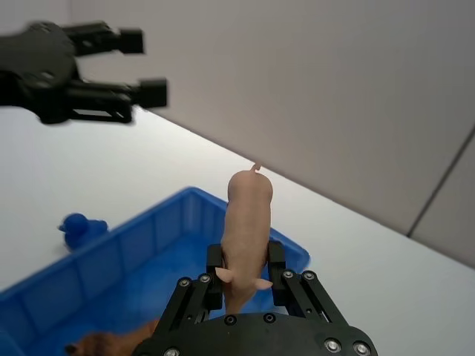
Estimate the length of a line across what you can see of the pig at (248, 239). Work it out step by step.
Physical span ≈ 2.7 cm
Opposite edges: (222, 239), (269, 239)
Apparent span = 269 − 222 = 47 px
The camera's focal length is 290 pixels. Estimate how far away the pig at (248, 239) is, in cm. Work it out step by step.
Distance = focal length × physical span ÷ apparent span = 290 × 2.7 ÷ 47 = 16.7 cm
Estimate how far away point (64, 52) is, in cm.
18.1
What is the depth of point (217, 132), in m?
0.65
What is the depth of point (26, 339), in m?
0.26
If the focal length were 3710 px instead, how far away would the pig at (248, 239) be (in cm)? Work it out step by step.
Distance = focal length × physical span ÷ apparent span = 3710 × 2.7 ÷ 47 = 213.1 cm
